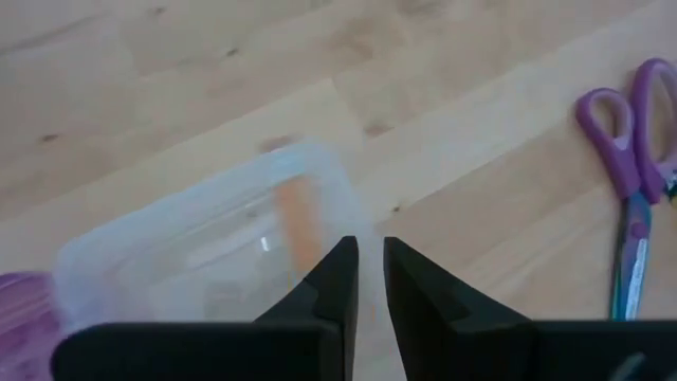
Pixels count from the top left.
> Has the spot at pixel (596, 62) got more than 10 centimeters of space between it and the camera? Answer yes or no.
Yes
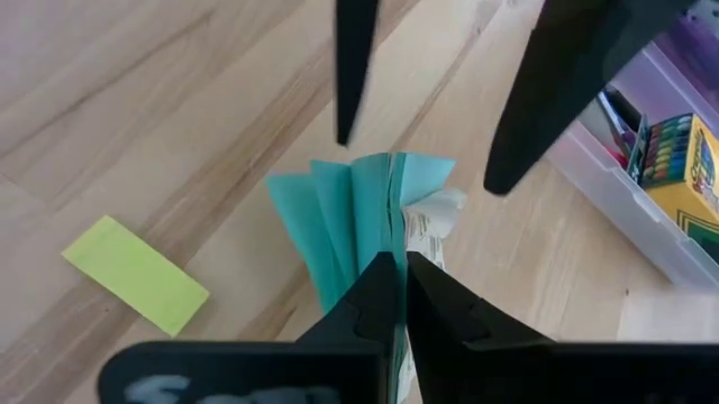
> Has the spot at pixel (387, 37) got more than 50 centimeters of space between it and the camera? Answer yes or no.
No
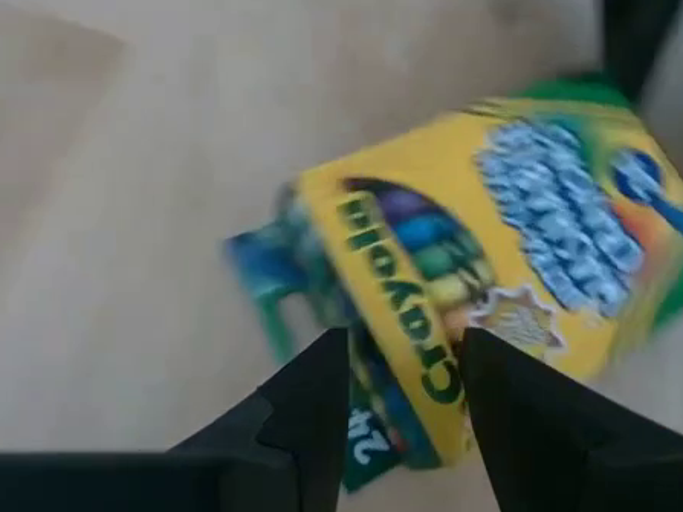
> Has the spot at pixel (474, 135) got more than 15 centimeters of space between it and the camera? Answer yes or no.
No
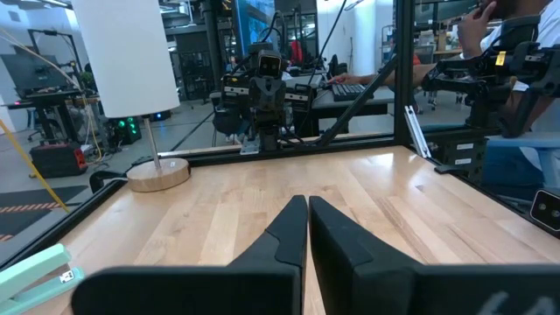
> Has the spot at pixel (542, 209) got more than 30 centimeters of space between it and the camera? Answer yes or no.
Yes
